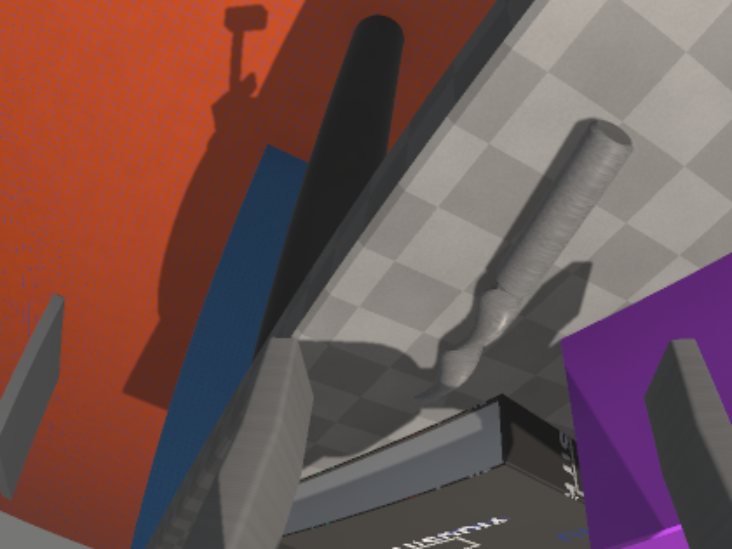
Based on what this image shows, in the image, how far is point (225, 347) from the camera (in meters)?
0.82

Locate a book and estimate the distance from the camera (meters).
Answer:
[462,511], 0.220 meters

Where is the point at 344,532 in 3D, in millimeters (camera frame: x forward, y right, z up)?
(247, -12, -116)

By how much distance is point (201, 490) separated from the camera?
304 millimetres

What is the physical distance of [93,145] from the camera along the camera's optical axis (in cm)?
118.3

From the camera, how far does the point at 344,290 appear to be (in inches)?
6.89

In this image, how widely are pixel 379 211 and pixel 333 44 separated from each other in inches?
35.85

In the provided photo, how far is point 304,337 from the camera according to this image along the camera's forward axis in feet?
0.63

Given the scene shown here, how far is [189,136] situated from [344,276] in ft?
3.53

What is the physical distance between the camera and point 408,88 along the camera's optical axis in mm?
1024

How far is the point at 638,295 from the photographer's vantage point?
165 millimetres

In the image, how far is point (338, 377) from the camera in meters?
0.21

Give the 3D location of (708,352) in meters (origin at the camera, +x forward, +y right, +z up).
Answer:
(0.139, 0.092, -0.022)
